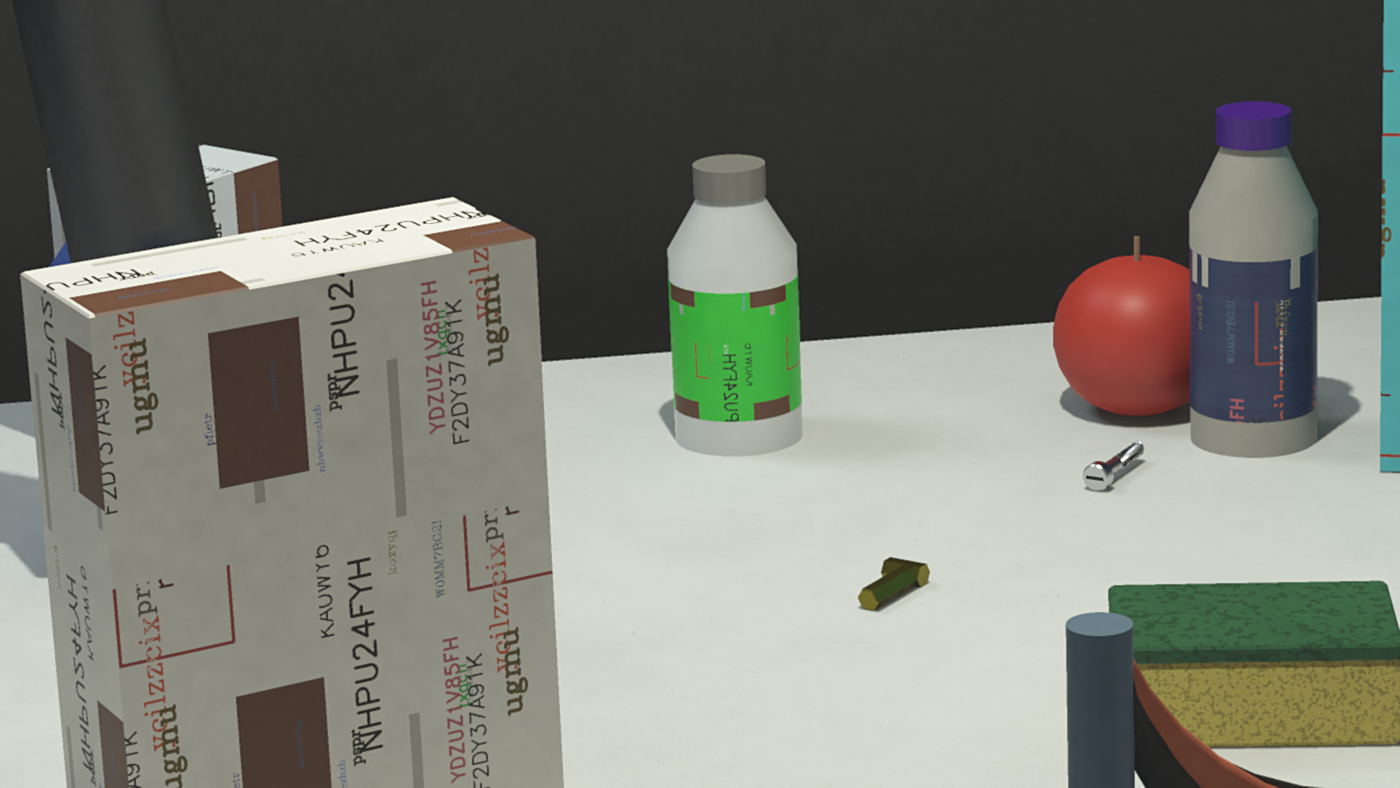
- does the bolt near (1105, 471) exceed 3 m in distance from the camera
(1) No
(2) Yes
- 1
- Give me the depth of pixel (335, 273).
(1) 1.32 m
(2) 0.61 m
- 1
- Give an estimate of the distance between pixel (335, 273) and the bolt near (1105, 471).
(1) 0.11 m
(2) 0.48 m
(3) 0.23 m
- 2
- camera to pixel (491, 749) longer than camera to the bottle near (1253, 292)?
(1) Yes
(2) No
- 2
